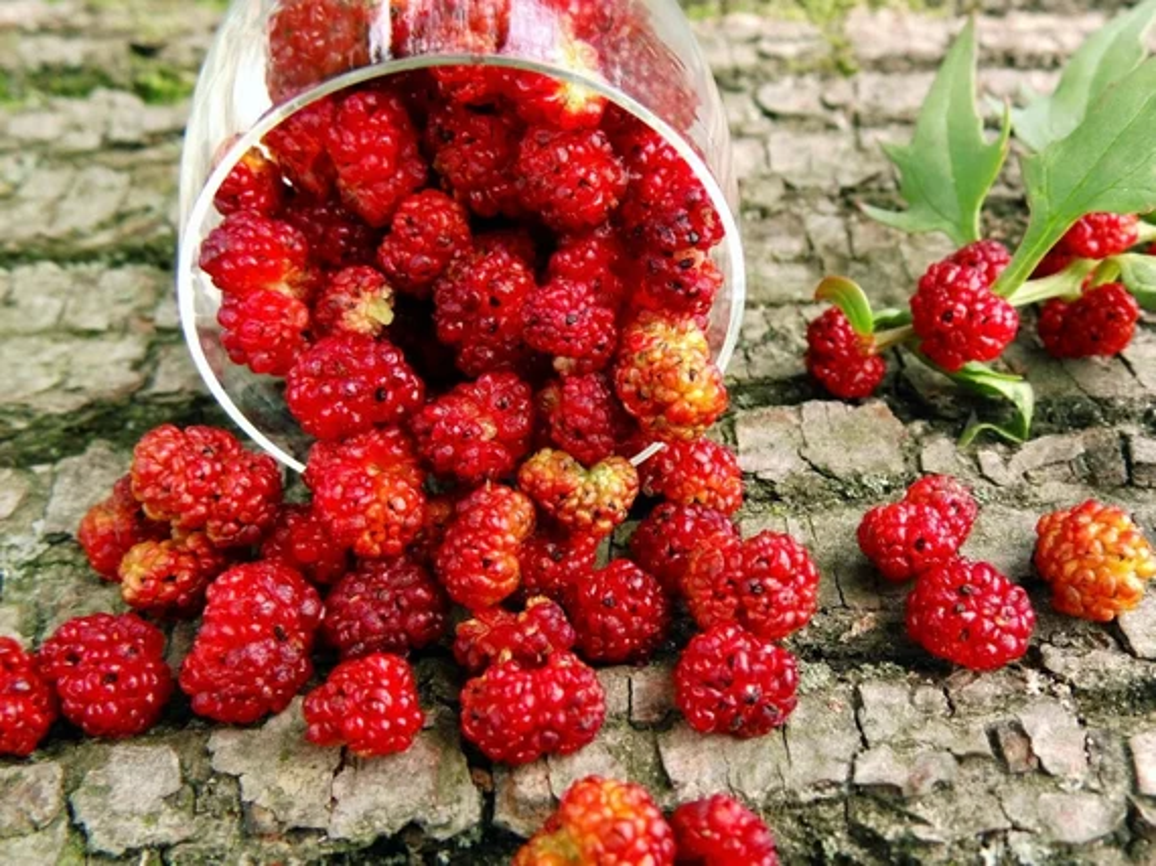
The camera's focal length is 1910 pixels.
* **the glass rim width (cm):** 6
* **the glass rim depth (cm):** 19
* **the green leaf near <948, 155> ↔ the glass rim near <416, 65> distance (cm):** 8
